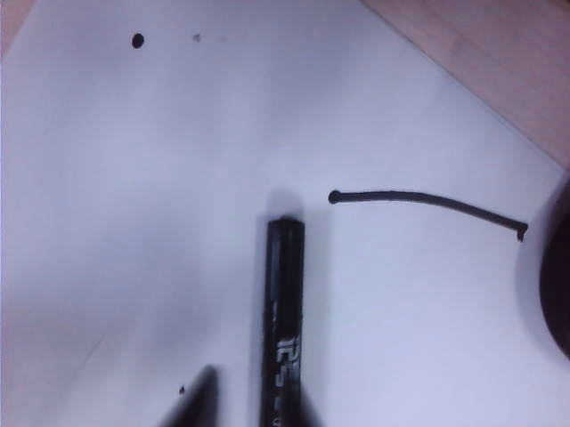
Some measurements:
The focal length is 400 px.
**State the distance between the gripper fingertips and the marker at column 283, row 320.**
Approx. 2.4 in

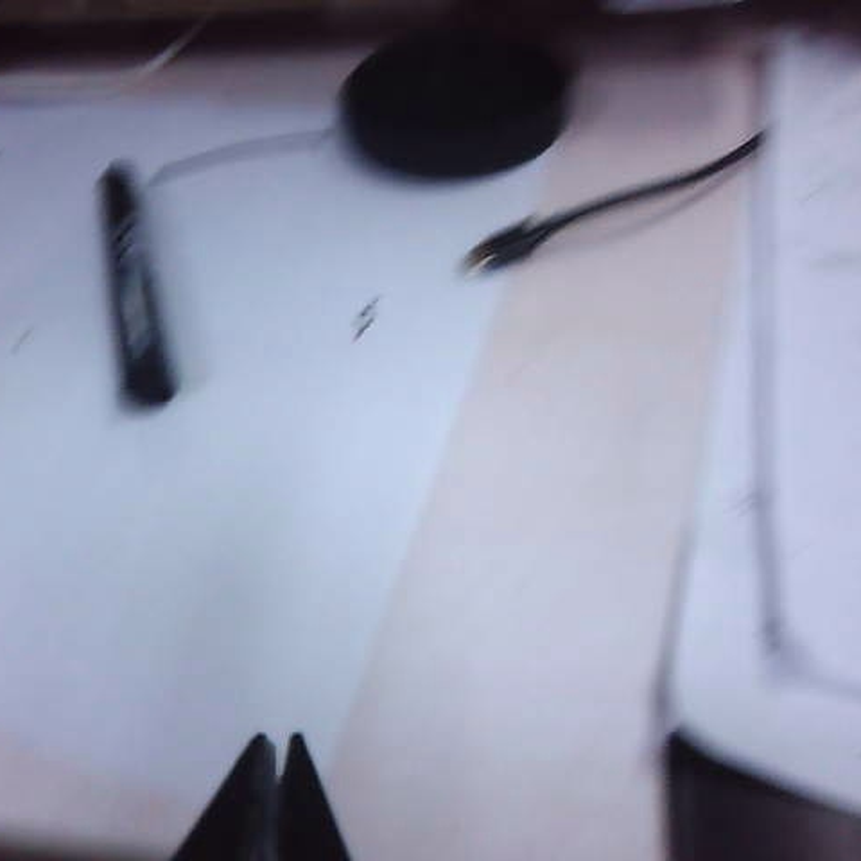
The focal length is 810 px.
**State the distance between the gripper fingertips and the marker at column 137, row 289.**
Approx. 8.8 in

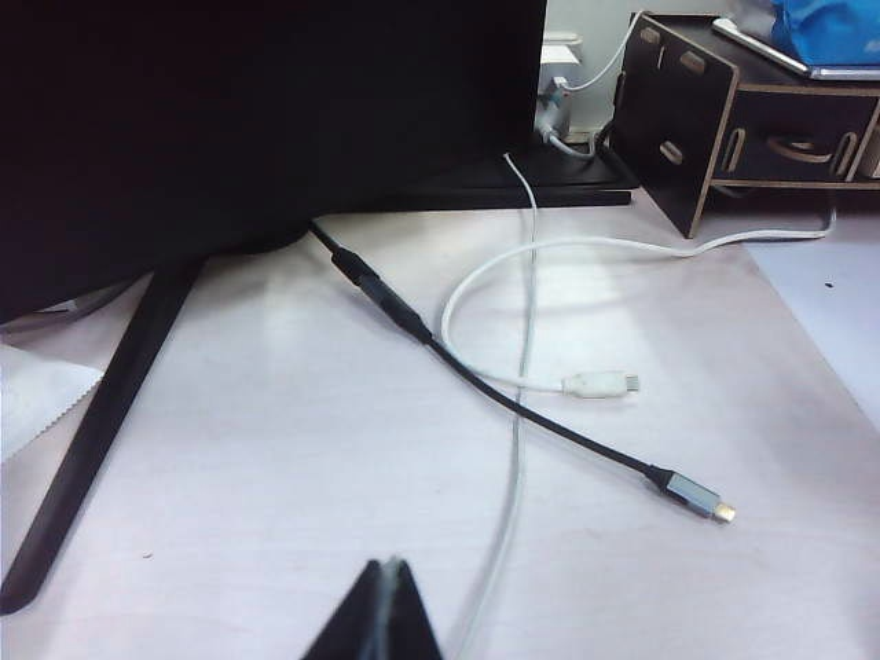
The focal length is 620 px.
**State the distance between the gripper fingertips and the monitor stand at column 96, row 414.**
Approx. 9.8 in

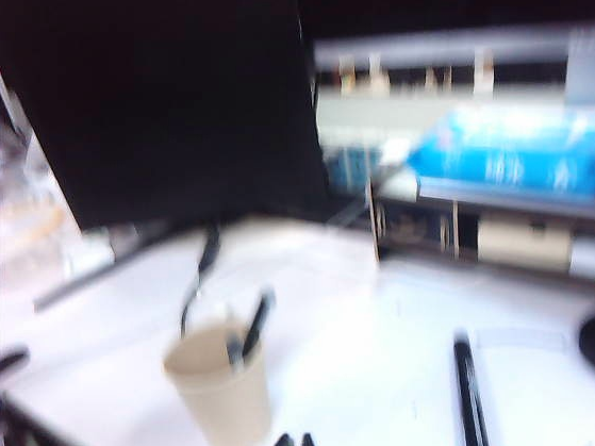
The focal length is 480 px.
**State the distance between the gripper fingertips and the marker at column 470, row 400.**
Approx. 12.5 in

